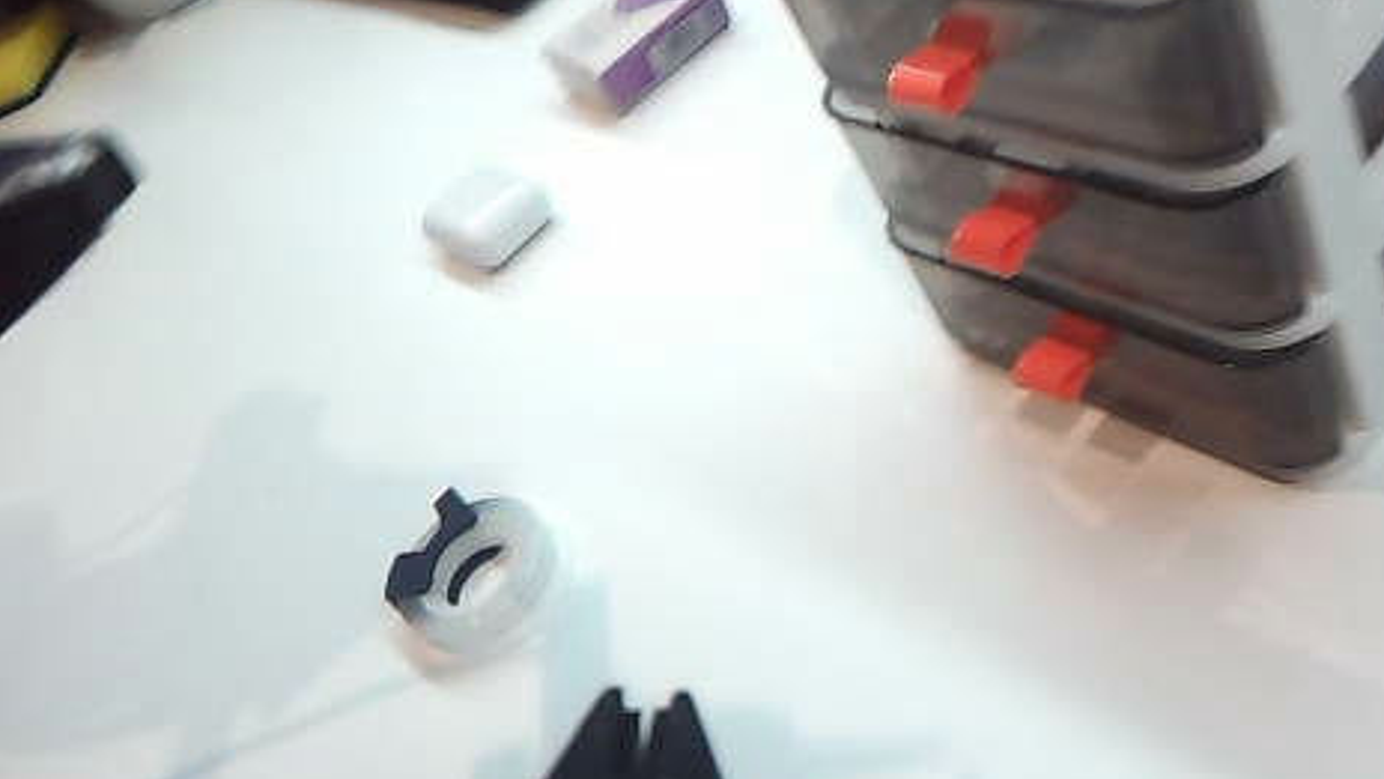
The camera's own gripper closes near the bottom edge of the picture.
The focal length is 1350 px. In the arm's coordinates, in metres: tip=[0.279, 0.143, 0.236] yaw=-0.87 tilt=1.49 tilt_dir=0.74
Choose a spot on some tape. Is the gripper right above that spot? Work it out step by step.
Tape: at (472, 574)
Where the gripper would land: below the picture
Error right in the picture ≈ -0.178 m
Error up in the picture ≈ 0.219 m
Picture right, in the arm's axes = (cos(yaw), sin(yaw)) = (cos(-0.87), sin(-0.87)) = (0.645, -0.764)
Picture up, in the arm's axes = (-sin(yaw), cos(yaw)) = (0.764, 0.645)
Move = error right * picture right + error up * picture up = -0.178 * (0.645, -0.764) + 0.219 * (0.764, 0.645) = (0.053, 0.277) m
Target = tip + move = (0.279, 0.143) + (0.053, 0.277) = (0.332, 0.420) m
Distance to move = sqrt(0.053^2 + 0.277^2) = 0.282 m
Lined up (within 0.02 m)? 0.282 >= 0.02, so no
